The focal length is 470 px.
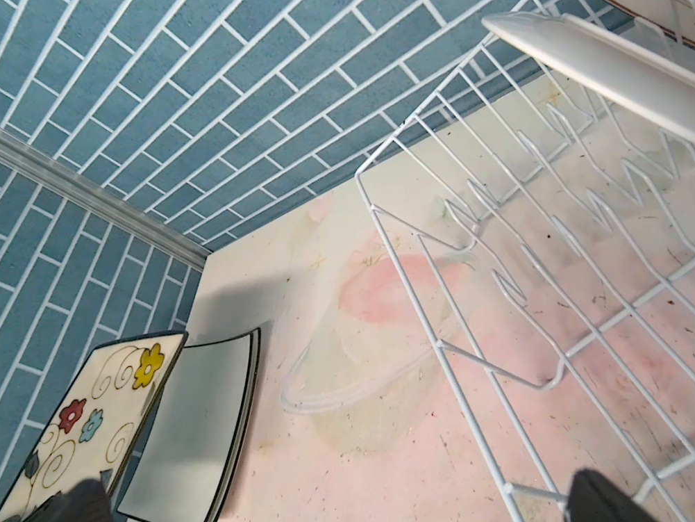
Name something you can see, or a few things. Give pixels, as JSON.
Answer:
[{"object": "white wire dish rack", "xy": [591, 263]}]

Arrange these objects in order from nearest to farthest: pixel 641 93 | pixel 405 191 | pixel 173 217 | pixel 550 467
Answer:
1. pixel 641 93
2. pixel 550 467
3. pixel 405 191
4. pixel 173 217

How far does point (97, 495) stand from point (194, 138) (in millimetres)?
650

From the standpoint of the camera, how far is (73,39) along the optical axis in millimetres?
558

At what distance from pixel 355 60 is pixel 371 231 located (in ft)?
0.632

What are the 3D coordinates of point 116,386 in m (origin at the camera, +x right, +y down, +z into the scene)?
(-0.250, 0.126, 0.508)

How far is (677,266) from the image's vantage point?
33.2 cm

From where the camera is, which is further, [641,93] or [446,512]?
[446,512]

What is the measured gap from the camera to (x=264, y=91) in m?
0.594

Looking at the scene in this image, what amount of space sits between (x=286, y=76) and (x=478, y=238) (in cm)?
30.1

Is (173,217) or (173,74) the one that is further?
(173,217)

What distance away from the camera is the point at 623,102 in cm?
23.3

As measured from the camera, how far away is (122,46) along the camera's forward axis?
1.839 feet

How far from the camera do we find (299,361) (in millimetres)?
573

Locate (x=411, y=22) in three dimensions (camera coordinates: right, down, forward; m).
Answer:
(0.069, -0.241, 0.494)

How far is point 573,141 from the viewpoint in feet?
1.409

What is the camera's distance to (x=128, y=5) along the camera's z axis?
512 millimetres

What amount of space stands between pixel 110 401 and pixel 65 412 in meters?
0.090
